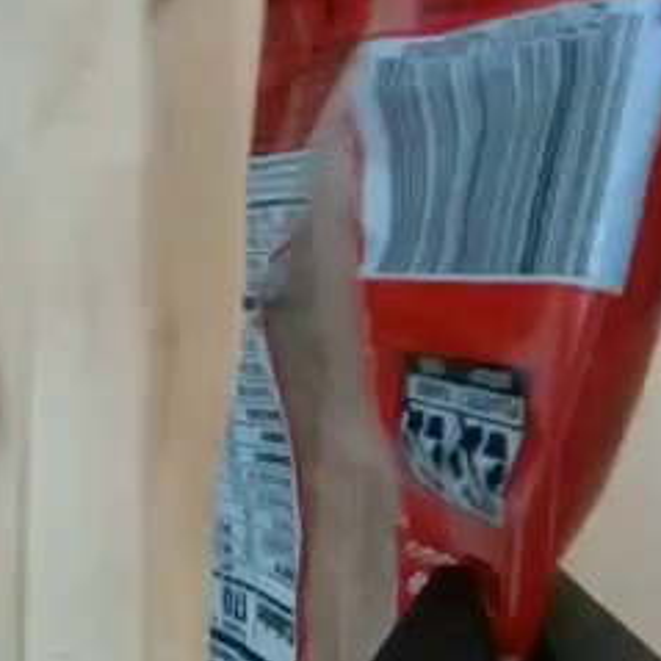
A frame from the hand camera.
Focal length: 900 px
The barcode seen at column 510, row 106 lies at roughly 9 cm from the camera.
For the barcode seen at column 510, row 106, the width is 3 cm.
